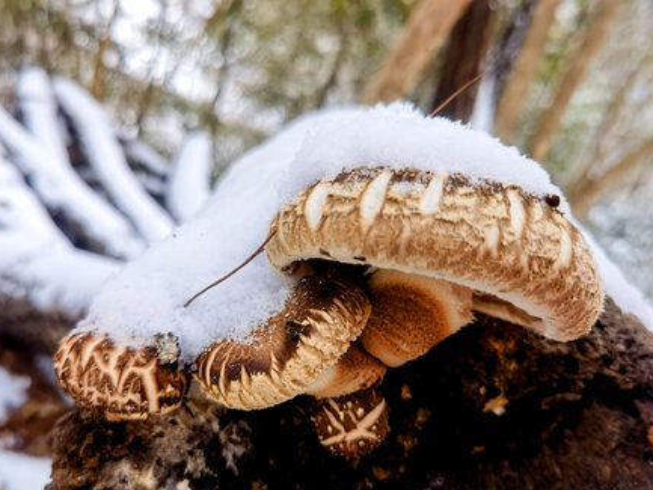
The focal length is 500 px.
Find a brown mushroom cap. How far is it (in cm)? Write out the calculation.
Pixel: (450, 240)
Endpoints: (287, 204), (600, 282)
Apparent span = sqrt((600 - 287)**2 + (282 - 204)**2) = 323 px
True span ~ 7.7 cm
Depth = focal length * true span / apparent span = 500 * 7.7 / 323 = 11.9 cm
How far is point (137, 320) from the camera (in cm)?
16.2
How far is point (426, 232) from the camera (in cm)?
11.4
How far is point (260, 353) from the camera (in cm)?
13.9
